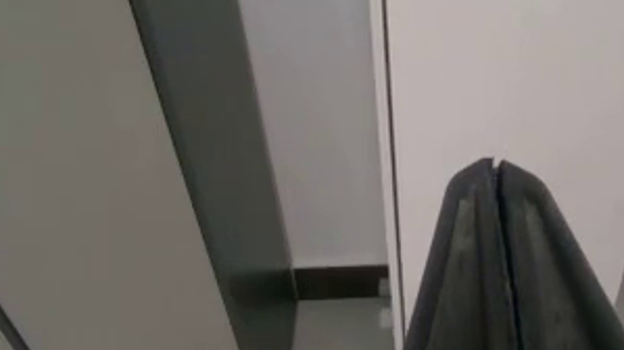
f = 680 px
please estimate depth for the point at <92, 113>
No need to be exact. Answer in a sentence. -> The point at <92, 113> lies at roughly 26 inches from the camera.
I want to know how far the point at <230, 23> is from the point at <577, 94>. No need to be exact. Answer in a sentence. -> The Euclidean distance from the point at <230, 23> to the point at <577, 94> measures 17 inches.
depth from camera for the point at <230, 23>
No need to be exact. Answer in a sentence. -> Measured from the camera, the point at <230, 23> is 34 inches away.
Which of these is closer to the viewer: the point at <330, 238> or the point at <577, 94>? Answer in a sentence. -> Comparing the point at <330, 238> and the point at <577, 94>, the smaller distance from the camera belongs to the point at <577, 94>.
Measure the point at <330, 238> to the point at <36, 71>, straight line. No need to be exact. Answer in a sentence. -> The distance of the point at <330, 238> from the point at <36, 71> is about 24 inches.
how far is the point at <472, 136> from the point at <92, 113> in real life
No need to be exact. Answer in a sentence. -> Between the point at <92, 113> and the point at <472, 136>, the distance is 13 inches.
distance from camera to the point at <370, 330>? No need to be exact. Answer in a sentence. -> The distance between the lens and the point at <370, 330> is 46 inches.
